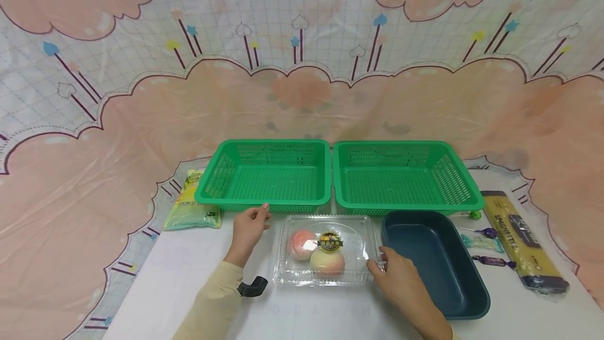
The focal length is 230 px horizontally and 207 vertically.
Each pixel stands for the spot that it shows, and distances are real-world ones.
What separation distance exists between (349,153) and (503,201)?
43.4cm

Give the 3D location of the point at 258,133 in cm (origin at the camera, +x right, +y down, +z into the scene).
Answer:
(-15.7, -12.6, 70.8)

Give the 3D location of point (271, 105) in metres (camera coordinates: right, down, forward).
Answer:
(-0.100, -0.195, 0.614)

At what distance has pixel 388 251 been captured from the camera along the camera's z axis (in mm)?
449

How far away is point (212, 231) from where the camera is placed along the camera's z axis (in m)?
0.595

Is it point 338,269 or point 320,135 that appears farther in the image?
point 320,135

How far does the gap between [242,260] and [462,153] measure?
0.705 m

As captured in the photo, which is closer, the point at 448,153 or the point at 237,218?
the point at 237,218

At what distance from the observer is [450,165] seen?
2.090 feet

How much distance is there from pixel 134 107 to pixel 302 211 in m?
0.494

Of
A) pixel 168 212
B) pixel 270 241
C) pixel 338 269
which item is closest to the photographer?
pixel 338 269

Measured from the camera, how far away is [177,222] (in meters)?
0.613

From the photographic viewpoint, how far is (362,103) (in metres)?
0.586

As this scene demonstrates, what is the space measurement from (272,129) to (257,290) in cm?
47.1

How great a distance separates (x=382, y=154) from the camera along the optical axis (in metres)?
0.717

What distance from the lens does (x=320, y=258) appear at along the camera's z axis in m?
0.481

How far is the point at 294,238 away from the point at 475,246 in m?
0.438

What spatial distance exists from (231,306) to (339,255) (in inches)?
9.09

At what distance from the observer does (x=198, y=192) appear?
0.571 meters

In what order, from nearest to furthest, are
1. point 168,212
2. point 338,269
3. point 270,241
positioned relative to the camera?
point 338,269, point 270,241, point 168,212

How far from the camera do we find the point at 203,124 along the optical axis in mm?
647

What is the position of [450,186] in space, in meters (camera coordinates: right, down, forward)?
(0.394, 0.049, 0.625)

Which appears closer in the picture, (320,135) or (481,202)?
(481,202)
